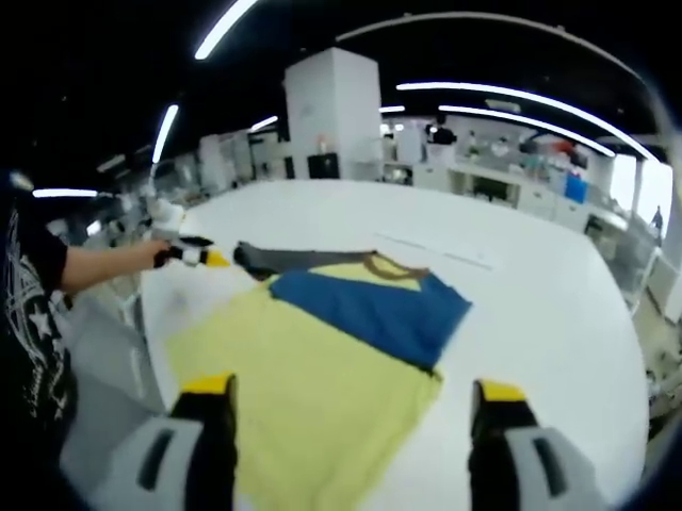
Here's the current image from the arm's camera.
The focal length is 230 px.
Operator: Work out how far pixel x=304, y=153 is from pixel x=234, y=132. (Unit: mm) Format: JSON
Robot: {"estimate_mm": 2955}
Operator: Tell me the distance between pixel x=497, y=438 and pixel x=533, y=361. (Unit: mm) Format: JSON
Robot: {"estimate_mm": 270}
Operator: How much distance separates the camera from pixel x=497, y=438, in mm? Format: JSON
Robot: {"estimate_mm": 48}
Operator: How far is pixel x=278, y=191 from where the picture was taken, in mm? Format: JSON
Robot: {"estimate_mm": 1206}
